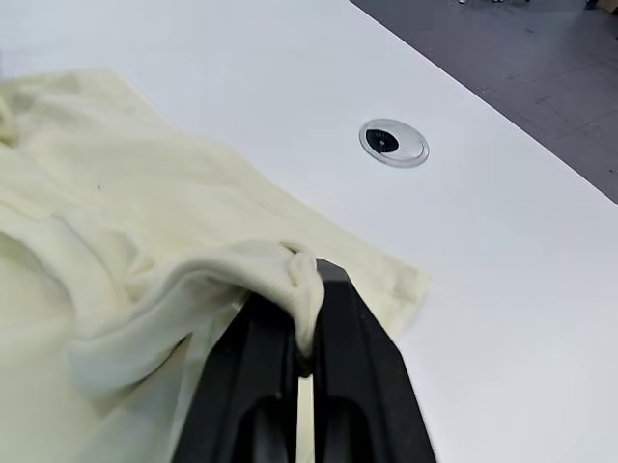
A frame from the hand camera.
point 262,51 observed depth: 310 millimeters
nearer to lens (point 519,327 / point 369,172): Point 519,327
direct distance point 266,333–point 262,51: 339 millimeters
